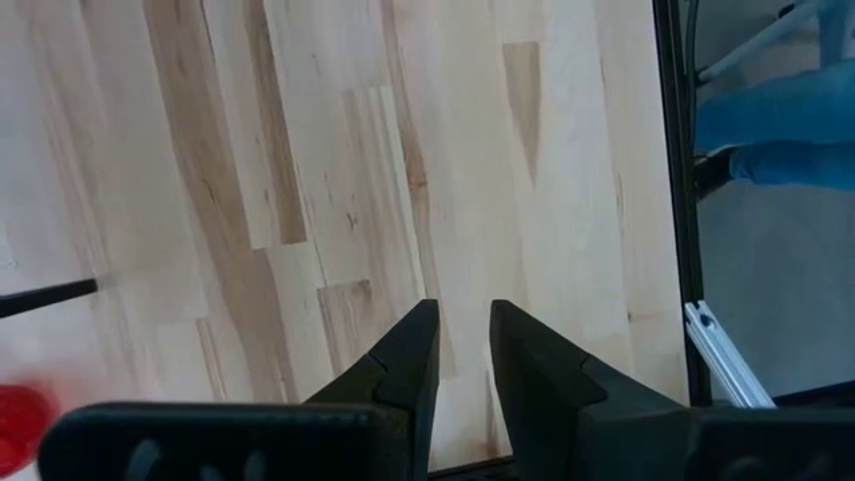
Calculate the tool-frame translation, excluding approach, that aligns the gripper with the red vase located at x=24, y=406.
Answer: Left 322 mm, down 175 mm.
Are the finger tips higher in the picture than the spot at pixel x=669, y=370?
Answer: Yes.
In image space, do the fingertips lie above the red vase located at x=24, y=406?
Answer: Yes.
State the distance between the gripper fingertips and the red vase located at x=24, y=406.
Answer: 404 mm.
